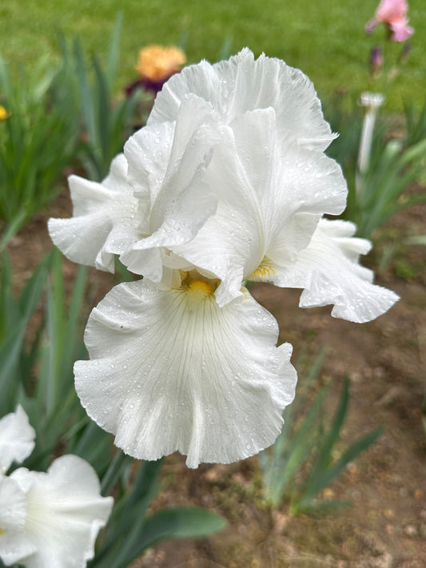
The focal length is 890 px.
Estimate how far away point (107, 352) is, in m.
0.326
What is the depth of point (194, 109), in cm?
31.5
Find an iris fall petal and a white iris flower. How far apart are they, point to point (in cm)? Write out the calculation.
Iris fall petal: at (185, 373), depth ~ 32.1 cm
White iris flower: at (203, 254), depth ~ 31.9 cm
Offset in the image plane ~ 4.3 cm
Depth offset = 32.1 - 31.9 = 0.2 cm
Distance = sqrt(offset in the image plane**2 + depth offset**2) = sqrt(4.3**2 + 0.2**2) = 4.3 cm
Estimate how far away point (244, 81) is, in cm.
33.0
